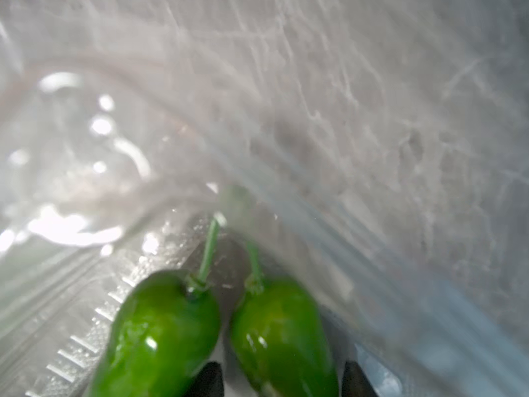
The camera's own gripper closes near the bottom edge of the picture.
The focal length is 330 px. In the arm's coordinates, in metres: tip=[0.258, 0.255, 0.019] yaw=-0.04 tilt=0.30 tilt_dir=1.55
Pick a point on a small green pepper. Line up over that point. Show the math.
Small green pepper: at (278, 338)
Where the gripper would land: (283, 381)
Offset right in the picture ≈ -0.001 m
Offset up in the picture ≈ 0.020 m
Picture right, in the arm's axes = (cos(yaw), sin(yaw)) = (cos(-0.04), sin(-0.04)) = (0.999, -0.040)
Picture up, in the arm's axes = (-sin(yaw), cos(yaw)) = (0.040, 0.999)
Move = offset right × picture right + offset up × picture up = -0.001 × (0.999, -0.040) + 0.020 × (0.040, 0.999) = (0.000, 0.020) m
New position = tip + move = (0.258, 0.255) + (0.000, 0.020) = (0.258, 0.275) m
Length of the move = √(0.000² + 0.020²) = 0.02000 m
Already lined up (within 0.02 m)? 0.02000 ≥ 0.02, so no
